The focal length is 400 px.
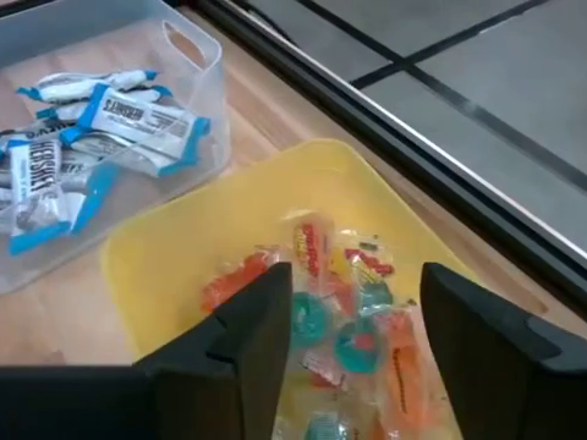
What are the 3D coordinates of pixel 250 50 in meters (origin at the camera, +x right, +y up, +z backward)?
(-0.040, 0.160, -0.381)

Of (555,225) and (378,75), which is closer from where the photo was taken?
(555,225)

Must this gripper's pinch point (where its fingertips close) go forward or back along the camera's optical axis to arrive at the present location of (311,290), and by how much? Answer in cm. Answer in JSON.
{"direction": "forward", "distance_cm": 8.1}

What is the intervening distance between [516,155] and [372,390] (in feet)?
5.044

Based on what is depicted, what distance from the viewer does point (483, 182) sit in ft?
0.808

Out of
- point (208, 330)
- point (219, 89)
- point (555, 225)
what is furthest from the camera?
point (555, 225)

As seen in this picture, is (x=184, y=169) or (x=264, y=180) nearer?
(x=264, y=180)

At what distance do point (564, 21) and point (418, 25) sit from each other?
0.786 metres

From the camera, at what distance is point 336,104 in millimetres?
306

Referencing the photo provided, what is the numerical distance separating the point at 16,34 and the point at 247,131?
0.240 m

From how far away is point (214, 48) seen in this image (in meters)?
0.244

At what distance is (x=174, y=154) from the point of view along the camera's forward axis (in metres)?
0.269

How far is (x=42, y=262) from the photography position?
0.817 ft

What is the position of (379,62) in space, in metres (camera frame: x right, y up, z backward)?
(0.407, 0.738, -1.836)

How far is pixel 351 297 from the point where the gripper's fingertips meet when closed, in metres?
0.079

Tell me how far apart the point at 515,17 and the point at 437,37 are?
498mm

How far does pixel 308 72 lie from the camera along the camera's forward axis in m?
0.334

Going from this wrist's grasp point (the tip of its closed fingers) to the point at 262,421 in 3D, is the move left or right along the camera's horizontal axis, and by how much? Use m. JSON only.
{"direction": "left", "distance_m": 0.026}

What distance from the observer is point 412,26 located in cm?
200.8

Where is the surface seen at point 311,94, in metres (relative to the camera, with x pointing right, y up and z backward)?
(0.015, 0.104, -0.330)

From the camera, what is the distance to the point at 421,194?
0.860 feet

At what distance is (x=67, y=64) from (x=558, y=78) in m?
1.981

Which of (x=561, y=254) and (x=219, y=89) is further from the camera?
(x=219, y=89)

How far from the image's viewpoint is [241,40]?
38.9 centimetres

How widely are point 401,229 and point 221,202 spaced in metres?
0.088

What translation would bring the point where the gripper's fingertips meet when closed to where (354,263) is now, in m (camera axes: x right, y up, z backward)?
(0.009, -0.002, -0.082)

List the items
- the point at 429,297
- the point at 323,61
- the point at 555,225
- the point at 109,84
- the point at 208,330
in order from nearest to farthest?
the point at 208,330
the point at 429,297
the point at 109,84
the point at 555,225
the point at 323,61
